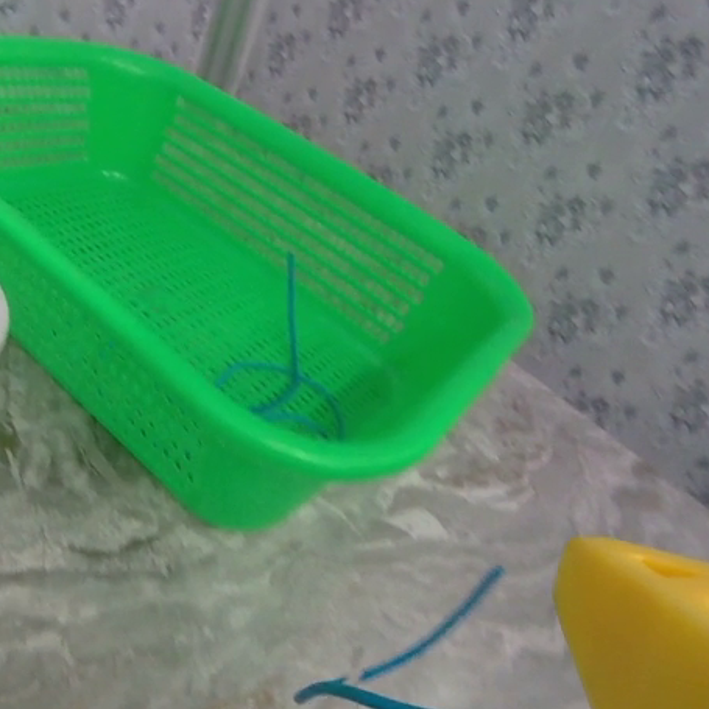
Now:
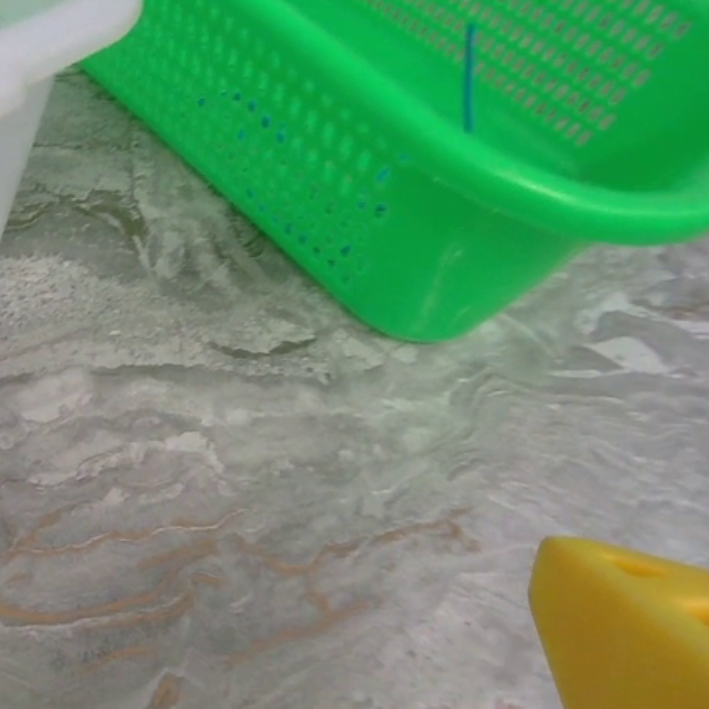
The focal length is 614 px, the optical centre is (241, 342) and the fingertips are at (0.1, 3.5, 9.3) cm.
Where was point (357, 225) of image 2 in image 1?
[185, 450]
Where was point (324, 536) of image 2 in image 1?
out of view
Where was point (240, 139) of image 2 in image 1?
[94, 373]
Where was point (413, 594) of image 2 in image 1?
out of view
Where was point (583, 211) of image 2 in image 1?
[321, 466]
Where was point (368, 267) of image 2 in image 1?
[197, 480]
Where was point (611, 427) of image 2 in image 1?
[400, 591]
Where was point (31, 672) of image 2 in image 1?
out of view
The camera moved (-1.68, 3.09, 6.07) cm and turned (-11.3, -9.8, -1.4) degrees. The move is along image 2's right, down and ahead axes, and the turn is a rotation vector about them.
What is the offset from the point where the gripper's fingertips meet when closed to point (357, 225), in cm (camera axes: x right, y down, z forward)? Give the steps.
Same point in image 1: (185, 450)
Lens distortion: small
Corrected for the turn = (185, 450) rotated by (11.3, 9.8, 1.4) degrees = (290, 327)
Shift in y = 327 - 225 = 102 px
Pixels from centre = 327 - 342 = -15 px
Depth = (focal length * move down - pixels from centre * move ahead) / shift = (614 * 3.09 - (-15) * 6.07) / 102 = (1897.26 - (-91.05)) / 102 = 1988.31 / 102 = 19.5 cm
Right of the camera = (x - centre x) * depth / focal length = (357 - 241) * 19.5 / 614 = 3.7 cm
Down from the camera = (y - centre y) * depth / focal length = (225 - 342) * 19.5 / 614 = -3.7 cm
From the fingertips = (right, down, depth) - fingertips = (3.7, -3.7, 19.5) - (0.1, 3.5, 9.3) = (3.6, -7.2, 10.2) cm
If I closed now, would that point be between the fingertips? no
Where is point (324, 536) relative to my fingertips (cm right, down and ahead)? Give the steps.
Same point in image 1: out of view, so can't triangulate
Estimated depth: about 17.6 cm
Right of the camera = (x - centre x) * depth / focal length = (324 - 241) * 17.6 / 614 = 2.4 cm
Down from the camera = (y - centre y) * depth / focal length = (536 - 342) * 17.6 / 614 = 5.6 cm
From the fingertips = (right, down, depth) - fingertips = (2.4, 5.6, 17.6) - (0.1, 3.5, 9.3) = (2.3, 2.1, 8.3) cm
If I closed now, would that point be between the fingertips? no
